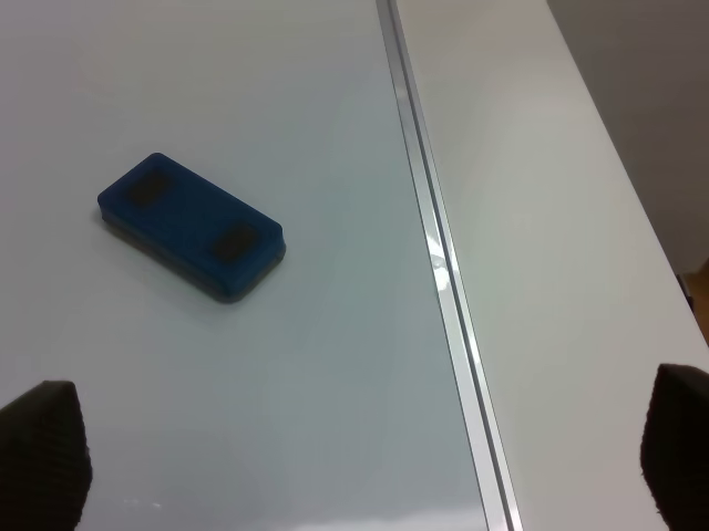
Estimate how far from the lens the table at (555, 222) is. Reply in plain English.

I'd estimate 449 mm.

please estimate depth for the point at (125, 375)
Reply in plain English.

Maybe 373 mm.

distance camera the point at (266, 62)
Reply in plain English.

That's 539 mm.

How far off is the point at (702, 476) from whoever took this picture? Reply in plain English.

Approximately 102 mm.

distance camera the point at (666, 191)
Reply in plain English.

Close to 995 mm.

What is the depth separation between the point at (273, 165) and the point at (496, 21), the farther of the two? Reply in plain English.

Roughly 113 mm farther from the camera.

